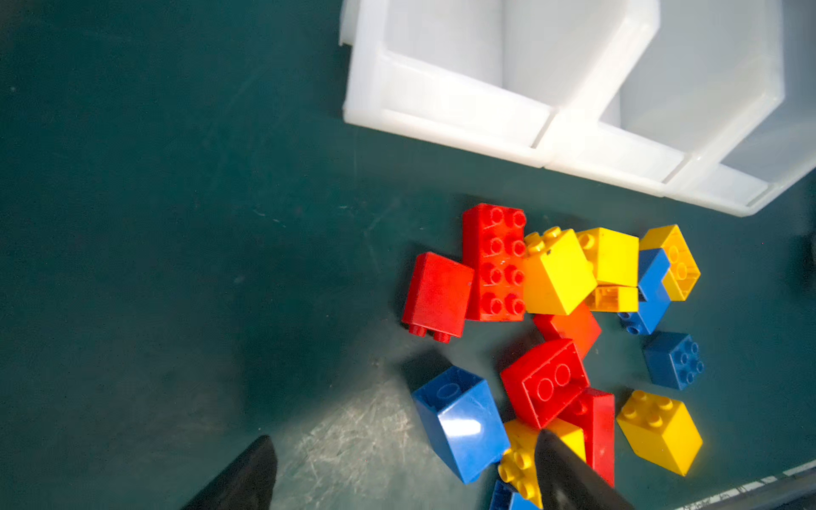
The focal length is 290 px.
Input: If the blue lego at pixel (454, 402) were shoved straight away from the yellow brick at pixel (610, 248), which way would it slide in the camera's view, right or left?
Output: left
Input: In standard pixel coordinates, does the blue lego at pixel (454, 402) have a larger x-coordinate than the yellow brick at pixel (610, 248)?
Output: no
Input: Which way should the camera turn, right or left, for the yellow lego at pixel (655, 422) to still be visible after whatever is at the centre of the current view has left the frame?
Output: right
